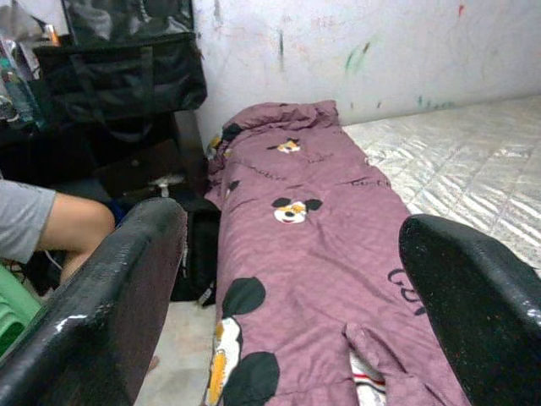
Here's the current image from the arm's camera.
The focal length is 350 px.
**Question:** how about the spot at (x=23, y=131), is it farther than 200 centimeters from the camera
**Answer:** no

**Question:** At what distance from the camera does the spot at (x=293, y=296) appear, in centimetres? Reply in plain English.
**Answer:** About 59.0 centimeters.

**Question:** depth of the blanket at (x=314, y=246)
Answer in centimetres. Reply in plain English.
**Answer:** The camera is 71.6 centimeters from the blanket at (x=314, y=246).

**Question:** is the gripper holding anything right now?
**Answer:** no, its two dark fingers are open with nothing gripped between them.

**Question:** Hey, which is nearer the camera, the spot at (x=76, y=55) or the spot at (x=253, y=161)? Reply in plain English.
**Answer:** The spot at (x=76, y=55).

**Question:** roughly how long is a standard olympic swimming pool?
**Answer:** 50 meters

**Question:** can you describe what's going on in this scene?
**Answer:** it's an indoor room with a long purple cloth with cartoon animal faces spread out next to a shiny, pale quilted surface. on the left there's a black bag on top of some dark furniture, and part of a person's bent arm or leg is showing. the wall at the back is whitish with colored marks and scuffs on it.

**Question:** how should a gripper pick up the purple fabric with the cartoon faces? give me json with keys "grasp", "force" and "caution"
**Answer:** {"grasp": "pinch a loose fold or edge of the fabric", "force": "light to moderate", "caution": "lift slowly so it doesn't snag or drag other things along"}

